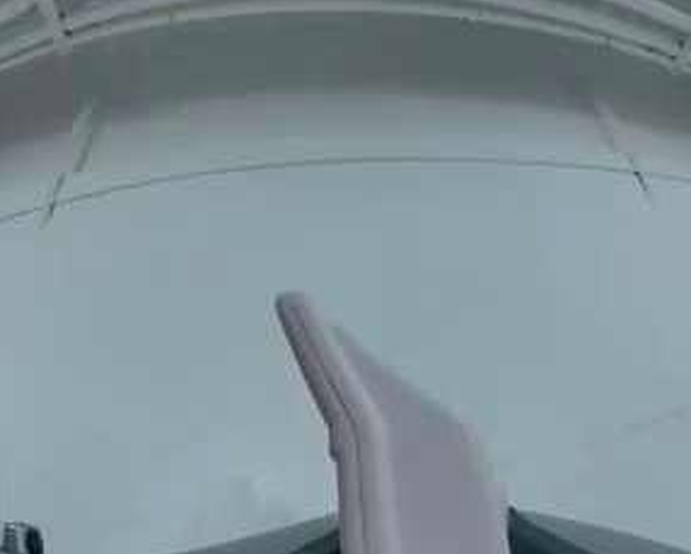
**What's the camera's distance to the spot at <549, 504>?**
Roughly 71.0 cm from the viewpoint.

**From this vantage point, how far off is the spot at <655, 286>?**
98.3 cm.

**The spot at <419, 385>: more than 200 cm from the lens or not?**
No.

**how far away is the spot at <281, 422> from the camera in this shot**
Maybe 89.5 cm.

